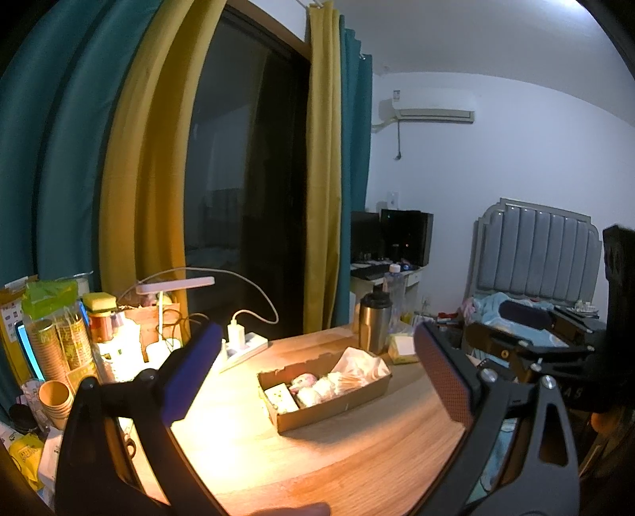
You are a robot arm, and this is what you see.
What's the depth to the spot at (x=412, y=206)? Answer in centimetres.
211.8
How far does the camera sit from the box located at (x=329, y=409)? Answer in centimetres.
38.5
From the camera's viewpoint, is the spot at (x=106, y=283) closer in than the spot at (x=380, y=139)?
Yes.
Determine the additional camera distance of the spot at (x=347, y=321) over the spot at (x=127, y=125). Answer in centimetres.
100.9
